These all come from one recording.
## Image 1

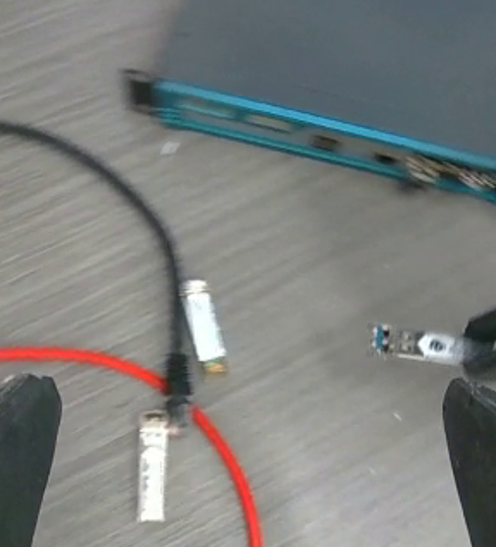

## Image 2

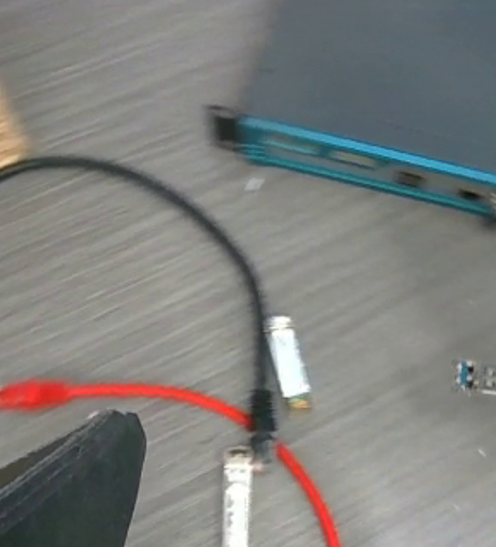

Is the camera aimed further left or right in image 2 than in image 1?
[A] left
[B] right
A
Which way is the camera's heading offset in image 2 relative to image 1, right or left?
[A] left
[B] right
A
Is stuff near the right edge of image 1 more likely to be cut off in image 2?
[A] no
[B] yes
B
